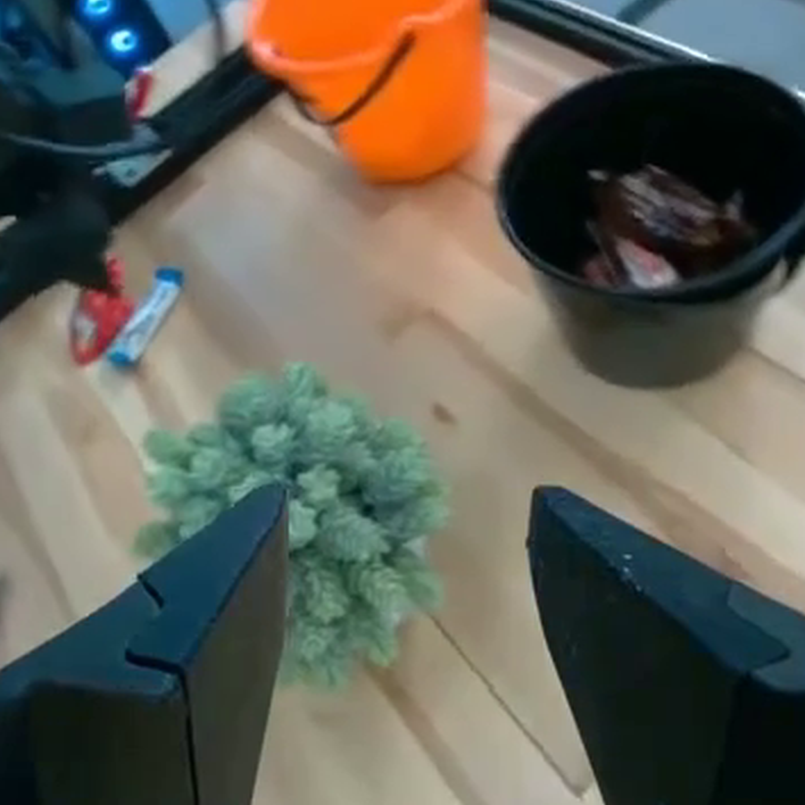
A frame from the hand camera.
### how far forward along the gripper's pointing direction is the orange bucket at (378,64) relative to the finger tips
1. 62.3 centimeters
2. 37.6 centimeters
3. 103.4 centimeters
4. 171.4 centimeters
2.

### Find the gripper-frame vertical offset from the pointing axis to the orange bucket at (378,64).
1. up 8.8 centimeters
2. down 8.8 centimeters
1.

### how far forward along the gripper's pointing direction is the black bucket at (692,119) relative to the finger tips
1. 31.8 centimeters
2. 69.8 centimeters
1.

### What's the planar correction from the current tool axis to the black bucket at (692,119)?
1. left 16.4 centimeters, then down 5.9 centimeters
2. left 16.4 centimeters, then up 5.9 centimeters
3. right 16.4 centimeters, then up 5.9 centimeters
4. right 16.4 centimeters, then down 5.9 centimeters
3.

